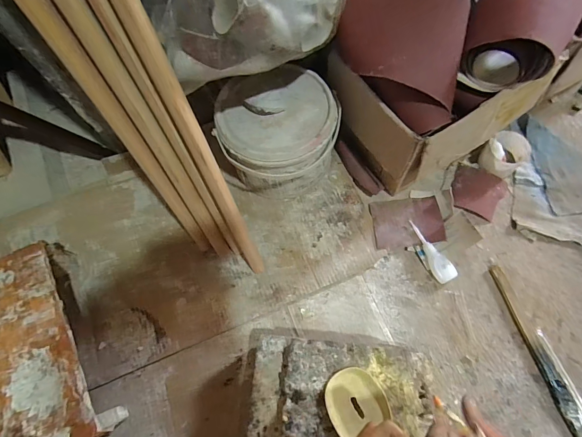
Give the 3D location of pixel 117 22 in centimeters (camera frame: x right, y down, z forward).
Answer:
(-15.5, -17.6, 30.7)

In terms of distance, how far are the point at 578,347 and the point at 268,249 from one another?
0.487 meters

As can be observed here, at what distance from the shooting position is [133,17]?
0.950ft

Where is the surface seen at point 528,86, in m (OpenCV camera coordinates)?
(0.339, -0.188, 0.455)

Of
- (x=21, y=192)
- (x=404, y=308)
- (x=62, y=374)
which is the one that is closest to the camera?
(x=62, y=374)

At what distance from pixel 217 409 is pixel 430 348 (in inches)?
12.67

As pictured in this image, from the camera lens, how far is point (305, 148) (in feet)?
1.524

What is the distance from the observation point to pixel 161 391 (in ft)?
1.599

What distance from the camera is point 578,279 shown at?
0.502 meters

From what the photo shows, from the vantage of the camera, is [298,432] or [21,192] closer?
[298,432]

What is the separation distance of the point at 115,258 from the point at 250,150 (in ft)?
0.971

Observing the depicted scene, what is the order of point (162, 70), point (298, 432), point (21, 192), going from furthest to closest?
point (21, 192)
point (298, 432)
point (162, 70)

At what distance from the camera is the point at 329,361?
0.407 m

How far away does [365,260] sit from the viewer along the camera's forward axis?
20.84 inches

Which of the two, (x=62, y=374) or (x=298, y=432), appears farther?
(x=62, y=374)

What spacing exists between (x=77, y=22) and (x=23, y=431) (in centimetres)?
44.8

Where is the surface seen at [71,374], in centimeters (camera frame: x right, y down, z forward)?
(-26.8, 19.1, 42.1)

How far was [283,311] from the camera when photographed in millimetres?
516

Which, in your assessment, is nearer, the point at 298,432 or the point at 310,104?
the point at 298,432

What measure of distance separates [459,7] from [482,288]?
0.395m

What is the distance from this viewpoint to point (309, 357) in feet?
1.346

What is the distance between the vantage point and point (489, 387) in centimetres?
45.6
